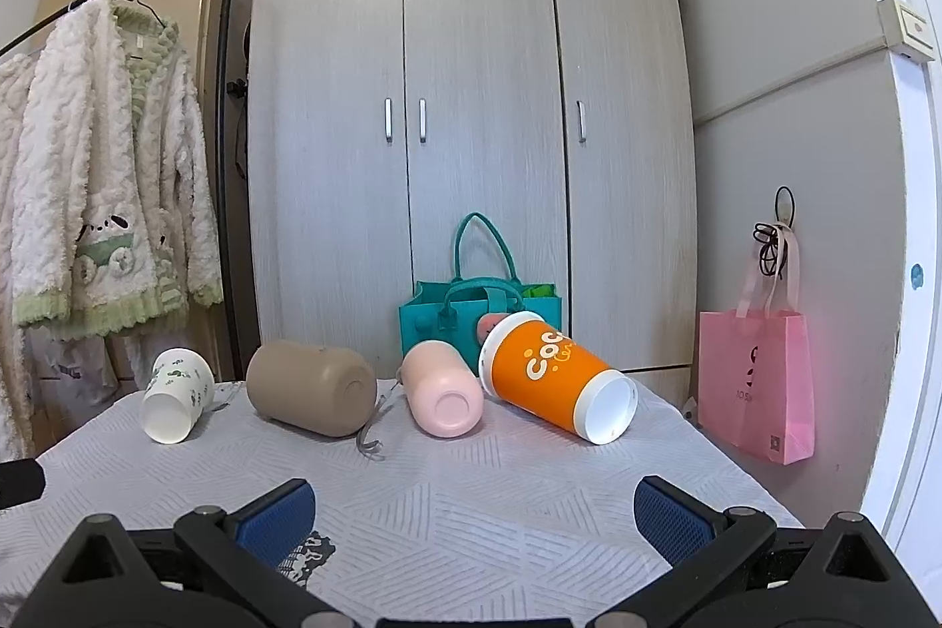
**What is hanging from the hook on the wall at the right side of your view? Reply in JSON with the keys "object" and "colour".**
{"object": "bag", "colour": "pink"}

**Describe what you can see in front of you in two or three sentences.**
Several cups and bottle-like containers are lying on their sides on a table with a pale patterned cover, with a teal bag behind them. Behind the table is a pale wardrobe, with fluffy clothing hanging on the left and a pink bag hanging on the wall to the right. My two gripper fingers with blue pads are visible at the bottom.

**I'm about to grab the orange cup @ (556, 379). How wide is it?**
68 millimetres

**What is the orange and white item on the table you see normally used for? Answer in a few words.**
Holding drinks

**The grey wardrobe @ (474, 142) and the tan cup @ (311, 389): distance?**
799 millimetres

